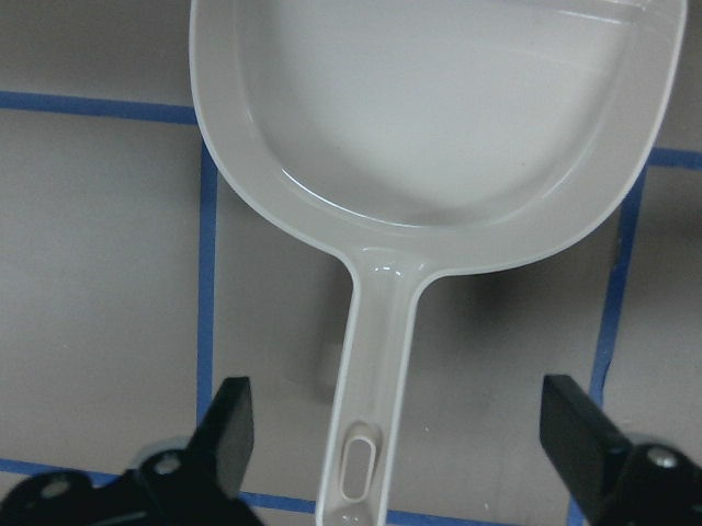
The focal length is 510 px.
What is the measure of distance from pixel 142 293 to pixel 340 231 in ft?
0.44

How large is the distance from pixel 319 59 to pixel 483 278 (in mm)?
153

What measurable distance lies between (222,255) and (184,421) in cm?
11.1

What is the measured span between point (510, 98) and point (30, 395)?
13.56 inches

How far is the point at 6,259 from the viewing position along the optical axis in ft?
1.02

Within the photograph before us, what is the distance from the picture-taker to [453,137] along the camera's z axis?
281 millimetres

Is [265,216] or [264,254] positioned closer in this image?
[265,216]

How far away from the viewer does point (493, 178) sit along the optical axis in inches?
11.17

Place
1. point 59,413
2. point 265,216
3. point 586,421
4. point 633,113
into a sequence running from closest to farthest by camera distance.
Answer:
point 586,421, point 265,216, point 633,113, point 59,413

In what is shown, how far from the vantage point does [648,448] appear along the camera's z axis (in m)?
0.10

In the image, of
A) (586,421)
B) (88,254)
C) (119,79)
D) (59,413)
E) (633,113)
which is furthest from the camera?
(59,413)

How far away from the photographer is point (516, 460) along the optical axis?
0.32 meters

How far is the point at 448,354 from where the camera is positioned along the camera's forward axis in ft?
1.01

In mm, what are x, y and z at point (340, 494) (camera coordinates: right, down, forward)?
(-9, 105, 230)

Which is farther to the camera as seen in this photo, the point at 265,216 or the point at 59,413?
the point at 59,413

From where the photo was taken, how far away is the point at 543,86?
0.895ft

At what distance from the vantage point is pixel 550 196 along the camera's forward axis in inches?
11.03

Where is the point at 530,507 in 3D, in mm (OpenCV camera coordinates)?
(107, 156, 323)

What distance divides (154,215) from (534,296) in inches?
8.94

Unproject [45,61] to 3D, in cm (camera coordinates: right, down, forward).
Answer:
(-17.7, -11.3, 28.8)

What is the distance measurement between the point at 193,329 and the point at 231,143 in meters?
0.12

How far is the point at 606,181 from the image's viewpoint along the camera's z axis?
0.843ft

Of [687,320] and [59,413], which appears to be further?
[59,413]
